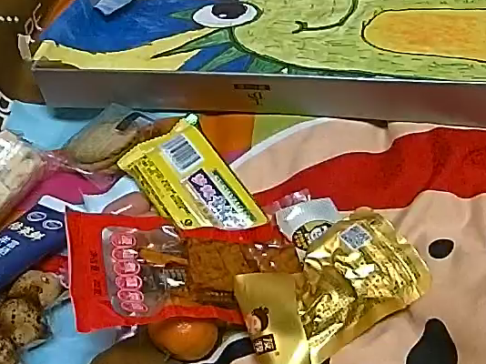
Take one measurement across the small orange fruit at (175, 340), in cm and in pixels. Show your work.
Real size ≈ 3.5 cm
Opposite edges: (150, 340), (218, 340)
Apparent size = 218 - 150 = 68 px
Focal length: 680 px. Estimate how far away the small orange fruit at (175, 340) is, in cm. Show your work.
Depth = focal length * real size / apparent size = 680 * 3.5 / 68 = 35.0 cm
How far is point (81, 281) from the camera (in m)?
0.330
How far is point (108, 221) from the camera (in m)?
0.364
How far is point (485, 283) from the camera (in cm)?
30.9
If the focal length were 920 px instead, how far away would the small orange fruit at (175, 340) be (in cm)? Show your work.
Depth = focal length * real size / apparent size = 920 * 3.5 / 68 = 47.4 cm
